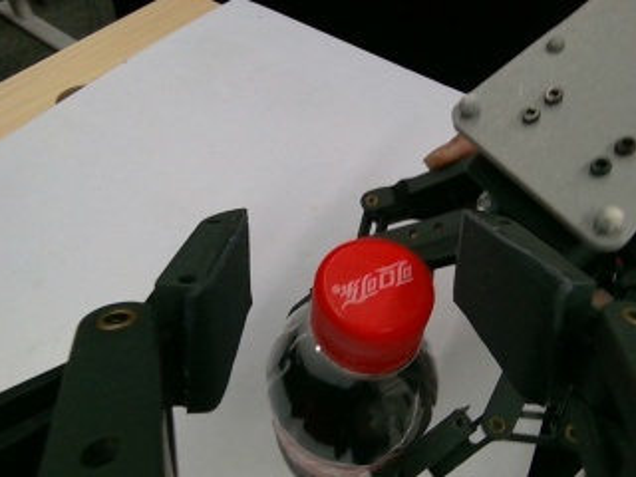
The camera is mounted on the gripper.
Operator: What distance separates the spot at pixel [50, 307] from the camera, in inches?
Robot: 12.0
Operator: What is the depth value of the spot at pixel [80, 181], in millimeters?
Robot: 365
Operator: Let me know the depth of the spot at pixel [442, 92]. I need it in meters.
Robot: 0.493
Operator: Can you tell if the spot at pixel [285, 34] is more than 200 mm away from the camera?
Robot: Yes.
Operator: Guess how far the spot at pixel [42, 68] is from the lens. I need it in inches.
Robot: 18.1
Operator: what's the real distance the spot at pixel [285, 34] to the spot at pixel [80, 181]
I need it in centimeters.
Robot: 29.6
